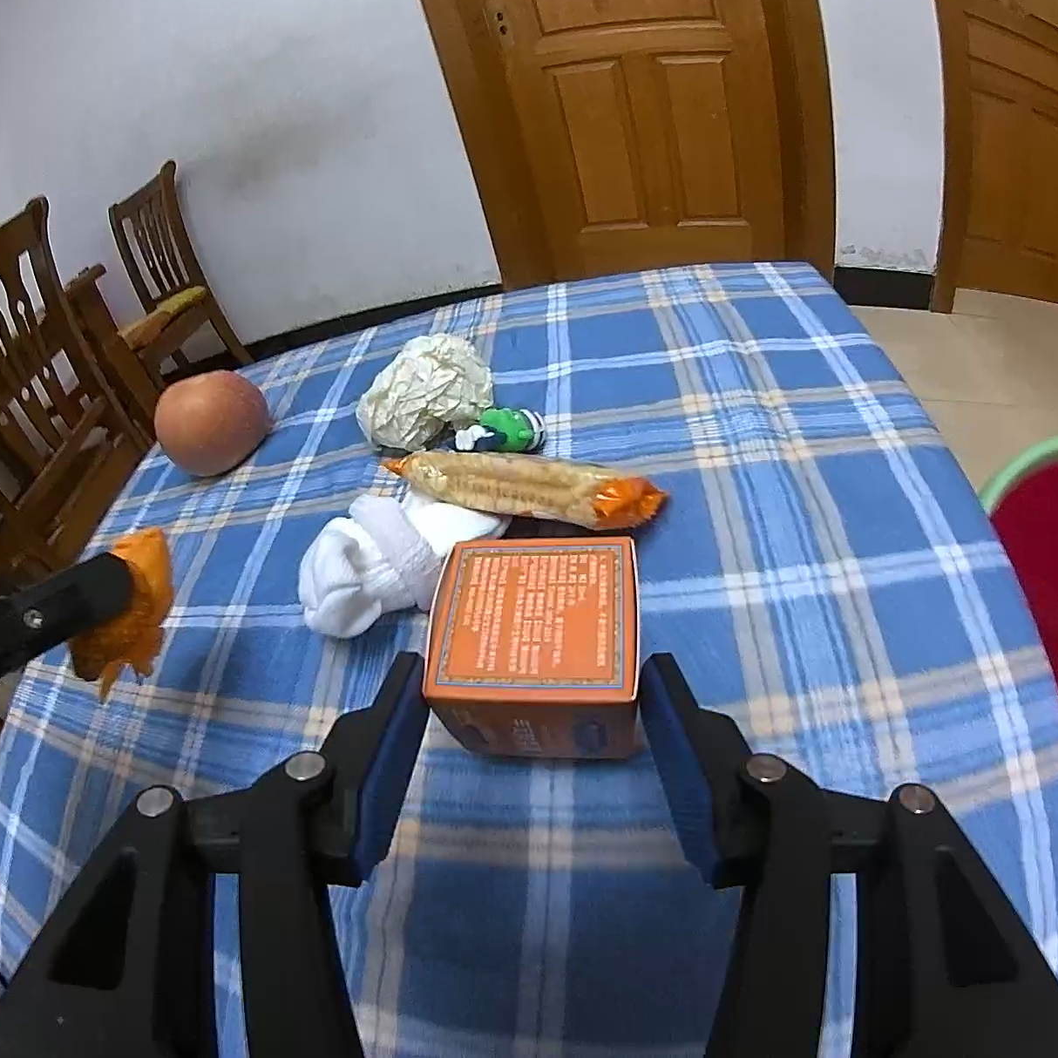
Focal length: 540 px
### open gripper how much for the orange box in centimetres? Number only.
4.6

### Calculate the distance from the orange box seen at <532, 623> to the orange snack wrapper seen at <131, 639>. Answer in centimetres. Number only.
12.9

